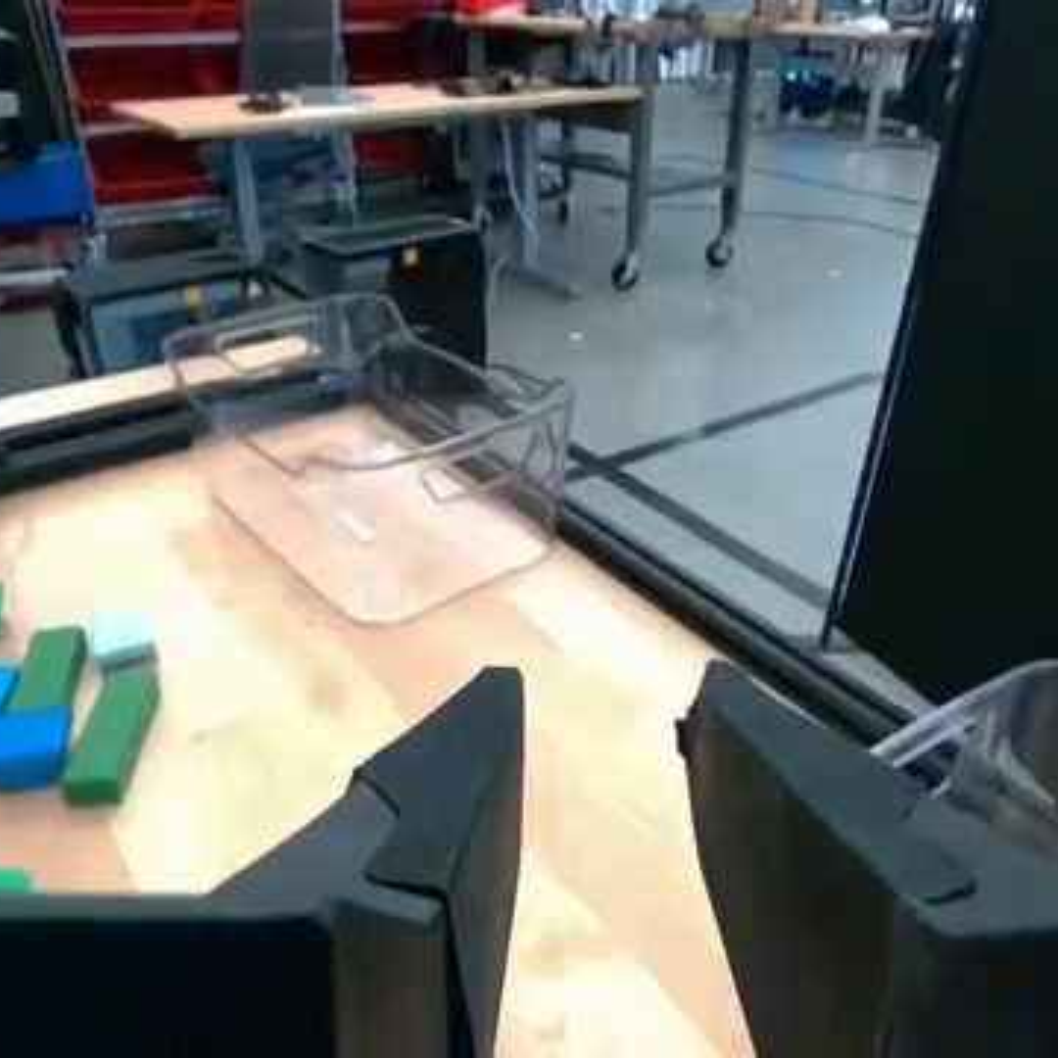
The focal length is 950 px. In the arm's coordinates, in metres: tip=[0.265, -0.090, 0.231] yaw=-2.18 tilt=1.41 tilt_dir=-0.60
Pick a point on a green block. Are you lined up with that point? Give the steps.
Green block: at (101, 762)
Spot straight below the gripper: below the image
Gap right in the image ≈ -0.210 m
Gap up in the image ≈ 0.229 m
Image right, in the arm's axes = (cos(yaw), sin(yaw)) = (cos(-2.18), sin(-2.18)) = (-0.572, -0.820)
Image up, in the arm's axes = (-sin(yaw), cos(yaw)) = (0.820, -0.572)
Move = gap right × image right + gap up × image up = -0.210 × (-0.572, -0.820) + 0.229 × (0.820, -0.572) = (0.308, 0.041) m
New position = tip + move = (0.265, -0.090) + (0.308, 0.041) = (0.573, -0.049) m
Distance to move = √(0.308² + 0.041²) = 0.311 m
Lined up (within 0.02 m)? 0.311 ≥ 0.02, so no
